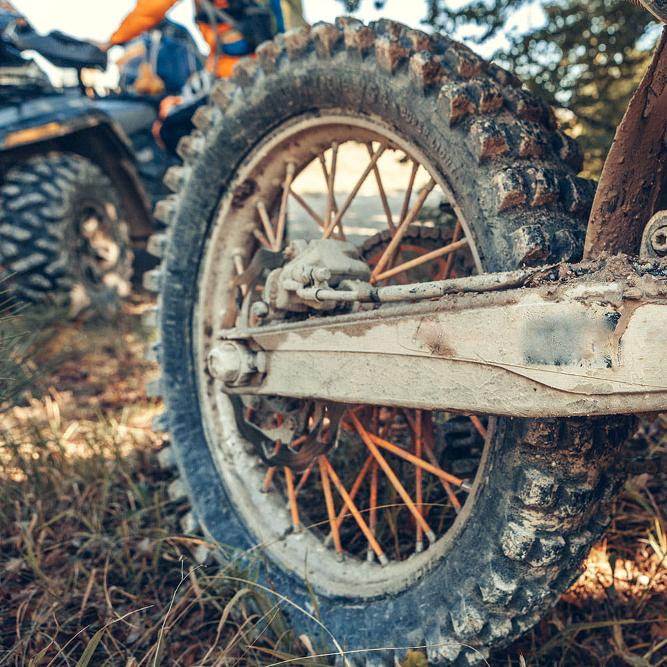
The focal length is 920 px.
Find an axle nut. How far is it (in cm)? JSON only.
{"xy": [235, 363], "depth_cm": 81.8}
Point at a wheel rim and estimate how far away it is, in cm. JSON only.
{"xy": [378, 445], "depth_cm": 95.3}
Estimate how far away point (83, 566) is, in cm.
88.6
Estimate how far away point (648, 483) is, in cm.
94.8
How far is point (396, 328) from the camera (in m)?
0.696
